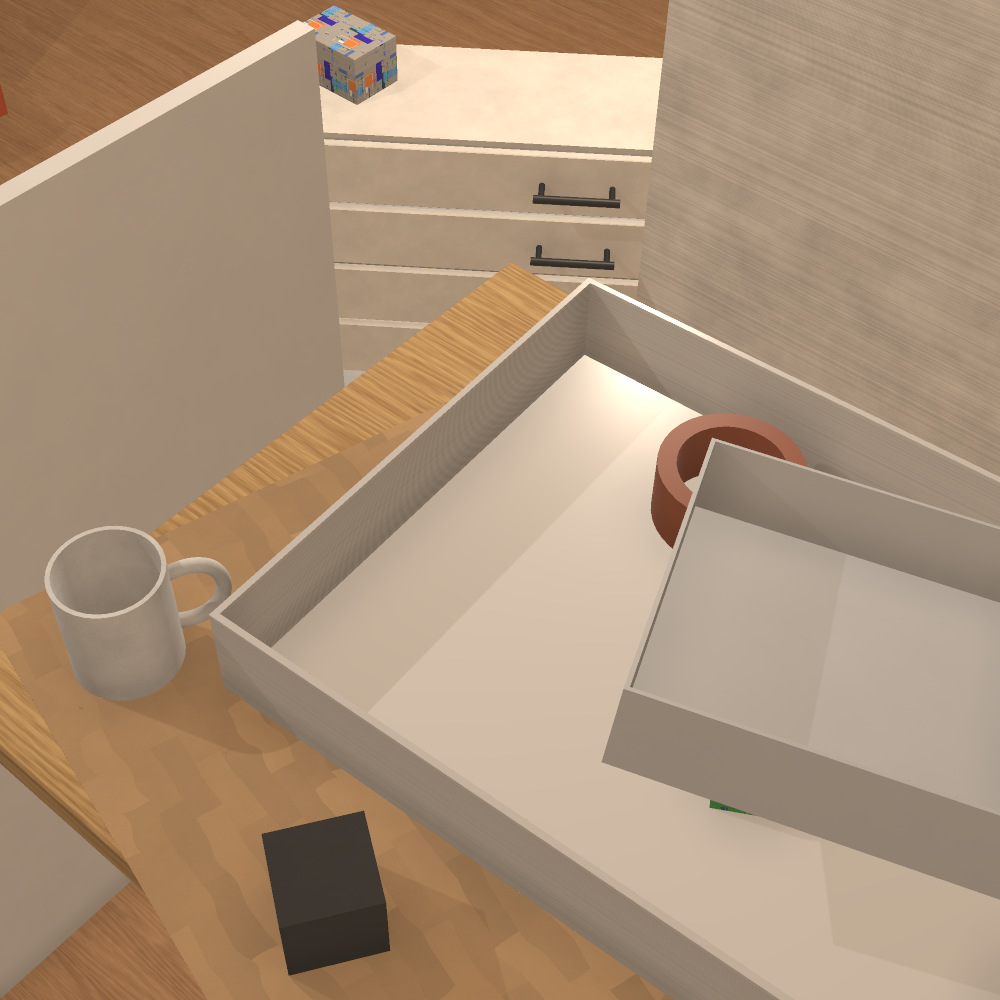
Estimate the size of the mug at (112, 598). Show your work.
Actual size ≈ 10.3 cm
Edges: (52, 558), (185, 648)
Apparent size = √((185 - 52)² + (648 - 558)²) = 161 px
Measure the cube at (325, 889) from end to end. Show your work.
Actual size ≈ 7.9 cm
Edges: (311, 823), (342, 962)
Apparent size = √((342 - 311)² + (962 - 823)²) = 142 px
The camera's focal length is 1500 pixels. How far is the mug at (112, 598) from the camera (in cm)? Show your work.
Distance = focal length × actual size / apparent size = 1500 × 10.3 / 161 = 96.0 cm
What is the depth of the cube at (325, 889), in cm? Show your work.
Distance = focal length × actual size / apparent size = 1500 × 7.9 / 142 = 83.5 cm
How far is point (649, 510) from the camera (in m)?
1.060
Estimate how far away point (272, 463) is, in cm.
109.0
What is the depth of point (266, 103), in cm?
126.0
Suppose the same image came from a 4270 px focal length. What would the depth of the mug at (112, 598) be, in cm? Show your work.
Distance = focal length × actual size / apparent size = 4270 × 10.3 / 161 = 273.2 cm
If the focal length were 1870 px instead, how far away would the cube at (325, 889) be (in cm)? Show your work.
Distance = focal length × actual size / apparent size = 1870 × 7.9 / 142 = 104.0 cm
